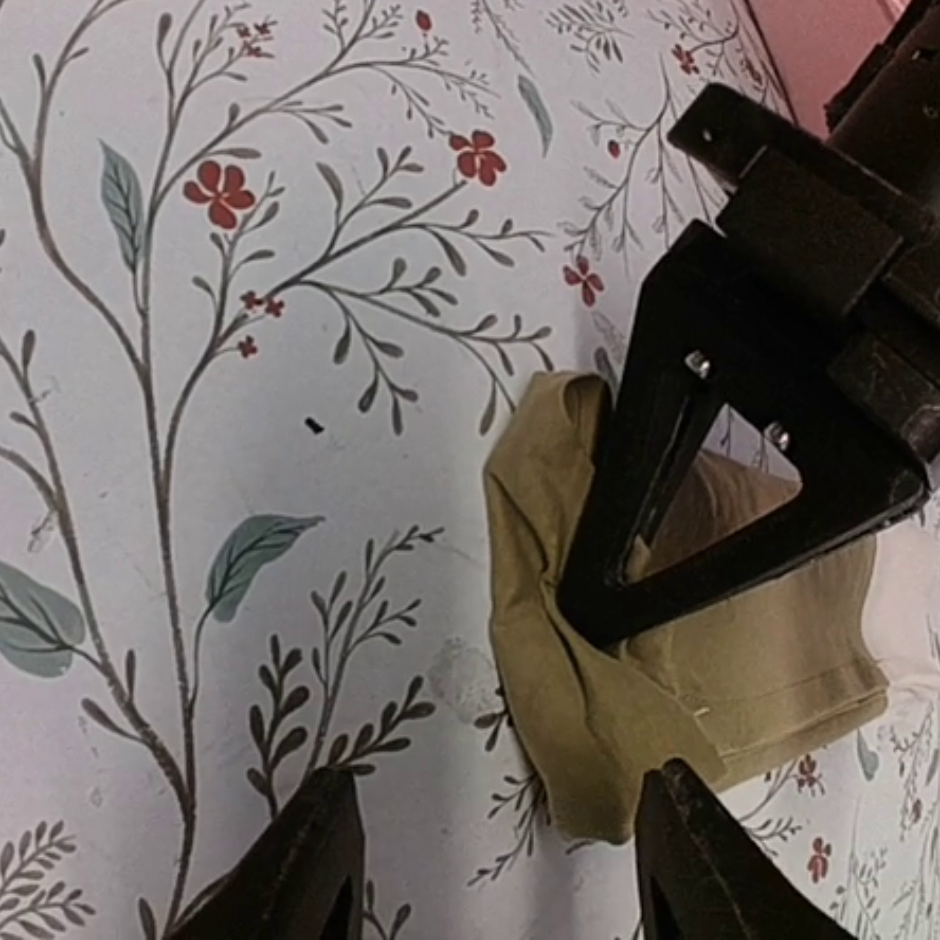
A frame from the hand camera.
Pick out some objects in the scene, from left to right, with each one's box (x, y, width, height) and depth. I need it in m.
red object: [184, 161, 72, 70], 0.142 m
red object: [449, 129, 59, 57], 0.190 m
red object: [563, 256, 42, 51], 0.202 m

